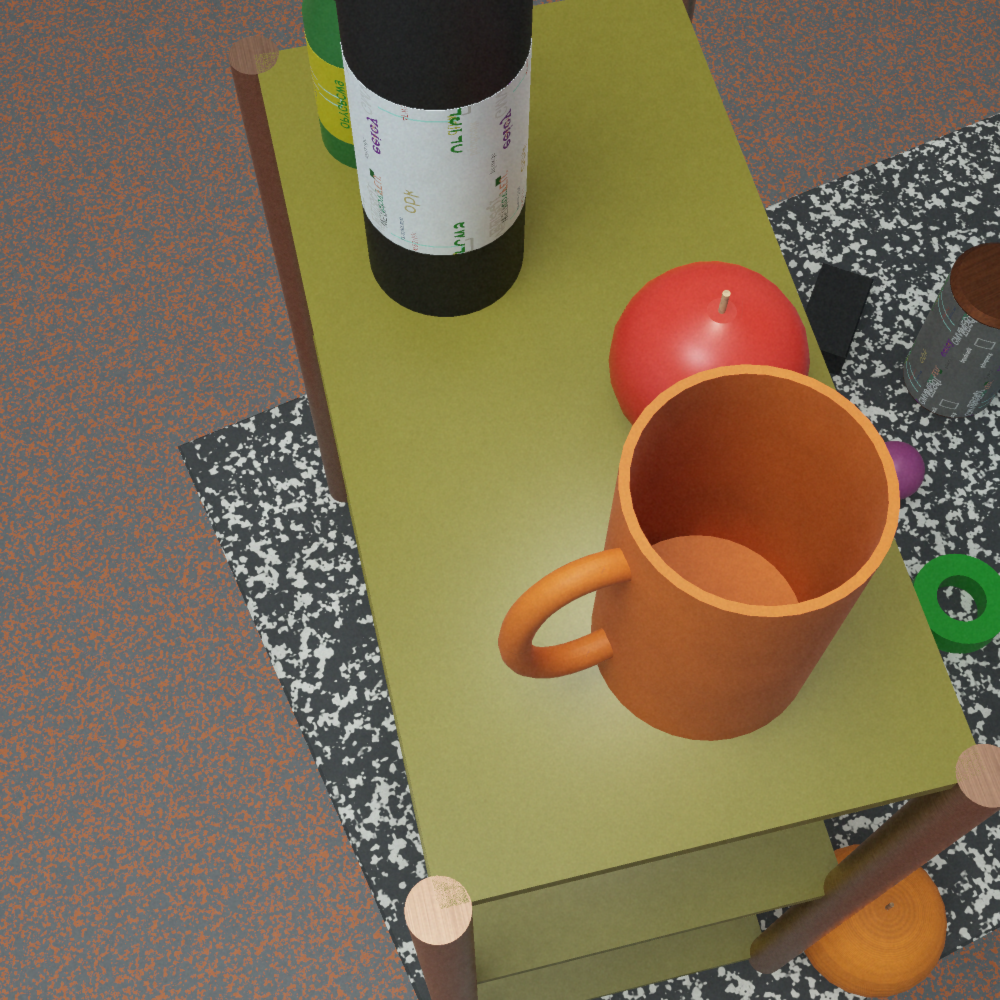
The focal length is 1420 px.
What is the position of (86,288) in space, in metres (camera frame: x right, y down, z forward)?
(-0.596, -0.305, 2.041)

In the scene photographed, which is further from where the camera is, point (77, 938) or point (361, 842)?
point (77, 938)

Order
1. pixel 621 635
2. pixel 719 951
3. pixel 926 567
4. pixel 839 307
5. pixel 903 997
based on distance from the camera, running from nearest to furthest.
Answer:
1. pixel 621 635
2. pixel 719 951
3. pixel 926 567
4. pixel 839 307
5. pixel 903 997

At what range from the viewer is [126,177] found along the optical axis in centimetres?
212.7

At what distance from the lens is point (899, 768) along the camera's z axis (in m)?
0.46

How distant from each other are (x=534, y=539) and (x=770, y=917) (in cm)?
44.3

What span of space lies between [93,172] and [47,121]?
0.13 m

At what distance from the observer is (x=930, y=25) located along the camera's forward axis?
89.33 inches

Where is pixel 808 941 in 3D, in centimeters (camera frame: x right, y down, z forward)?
(15.6, 22.3, 71.5)

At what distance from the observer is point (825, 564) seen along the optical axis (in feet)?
1.47

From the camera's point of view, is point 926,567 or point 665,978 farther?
point 926,567

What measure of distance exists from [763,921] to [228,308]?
140.8cm

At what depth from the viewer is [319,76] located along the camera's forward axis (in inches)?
20.77

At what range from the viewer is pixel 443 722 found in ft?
1.53

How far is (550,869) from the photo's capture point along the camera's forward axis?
44.7 centimetres

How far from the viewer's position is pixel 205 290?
2.04 meters

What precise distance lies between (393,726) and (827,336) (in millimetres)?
403
